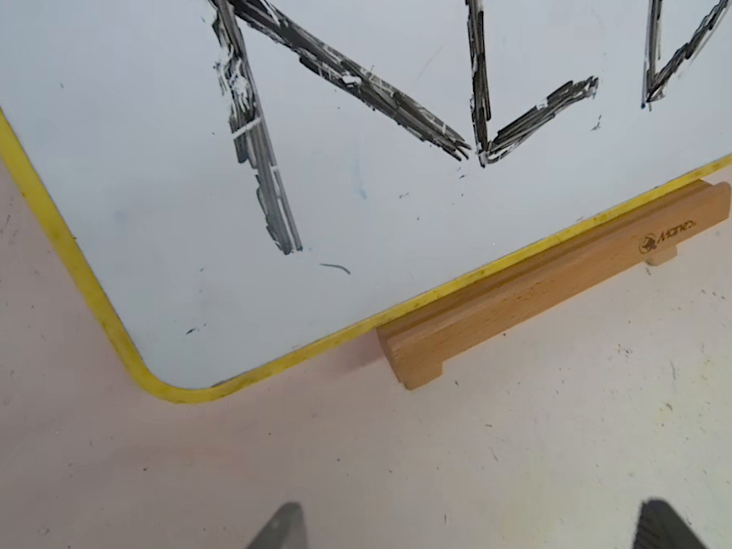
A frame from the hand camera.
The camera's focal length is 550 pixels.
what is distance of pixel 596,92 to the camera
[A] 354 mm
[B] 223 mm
[B] 223 mm
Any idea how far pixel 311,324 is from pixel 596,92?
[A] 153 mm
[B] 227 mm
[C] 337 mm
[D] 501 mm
[A] 153 mm
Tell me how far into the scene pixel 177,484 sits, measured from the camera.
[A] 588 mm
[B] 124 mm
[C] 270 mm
[C] 270 mm
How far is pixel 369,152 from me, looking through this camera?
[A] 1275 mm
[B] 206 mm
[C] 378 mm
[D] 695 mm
[B] 206 mm
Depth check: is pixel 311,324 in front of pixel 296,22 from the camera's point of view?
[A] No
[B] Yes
[A] No
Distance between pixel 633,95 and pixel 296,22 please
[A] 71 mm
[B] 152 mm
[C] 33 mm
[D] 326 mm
[B] 152 mm
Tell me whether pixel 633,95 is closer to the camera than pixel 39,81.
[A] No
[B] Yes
[A] No
